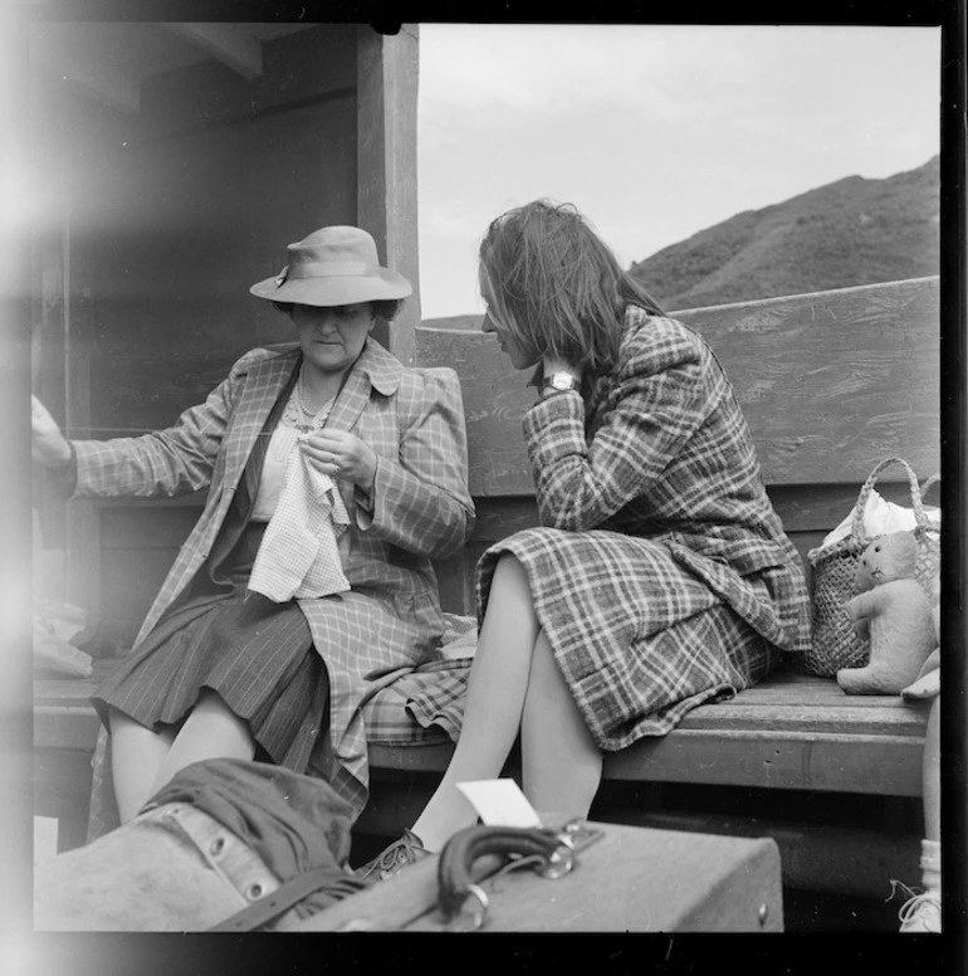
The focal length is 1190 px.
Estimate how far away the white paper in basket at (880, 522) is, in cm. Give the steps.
Opposite edges: (824, 537), (940, 514)
Real size ≈ 22.5 cm
Size in the image = √((940 − 824)² + (537 − 514)²) = 118 px
Depth = focal length × real size ÷ size in the image = 1190 × 22.5 ÷ 118 = 226.9 cm
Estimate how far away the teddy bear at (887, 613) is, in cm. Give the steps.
Opposite edges: (903, 531), (882, 696)
Real size ≈ 30.1 cm
Size in the image = √((903 − 882)² + (696 − 531)²) = 166 px
Depth = focal length × real size ÷ size in the image = 1190 × 30.1 ÷ 166 = 215.8 cm
